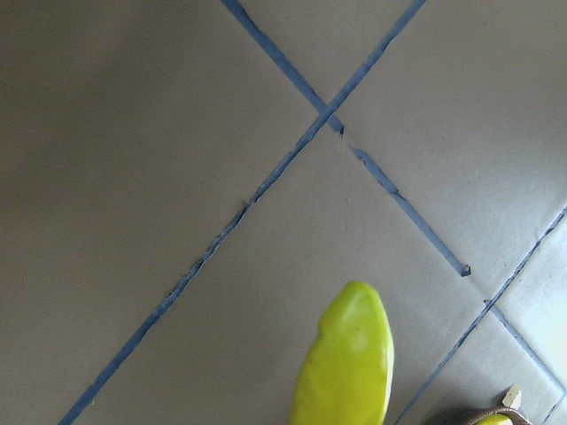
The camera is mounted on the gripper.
What's the depth to the surface at [64, 312], in cm?
~31.6cm
What's the distance to the surface at [27, 403] from the camera position, in cm?
~32.7cm
Depth reading at the surface at [167, 359], in cm?
~37.0cm
